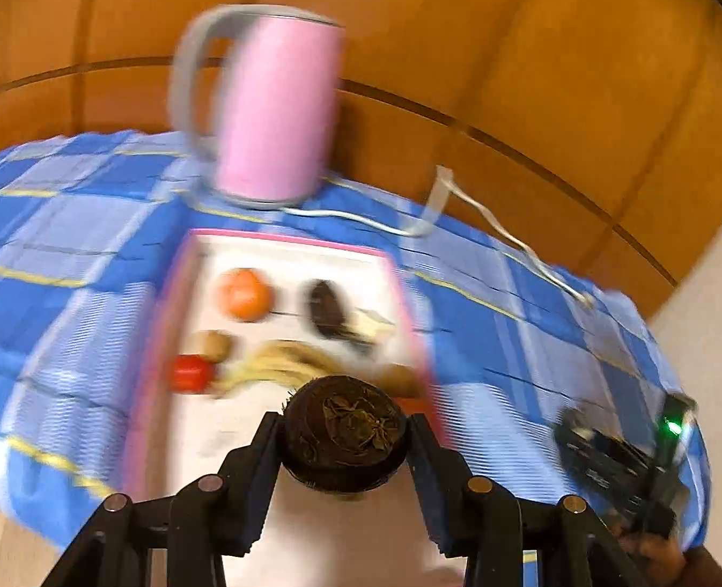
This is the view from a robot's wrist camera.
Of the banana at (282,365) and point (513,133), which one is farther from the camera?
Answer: point (513,133)
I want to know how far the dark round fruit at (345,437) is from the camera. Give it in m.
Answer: 0.099 m
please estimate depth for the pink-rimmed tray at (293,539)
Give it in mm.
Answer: 146 mm
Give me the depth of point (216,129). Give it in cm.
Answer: 31.4 cm
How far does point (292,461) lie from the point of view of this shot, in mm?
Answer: 96 mm
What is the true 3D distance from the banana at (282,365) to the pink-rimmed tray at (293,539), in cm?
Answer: 11.2 cm
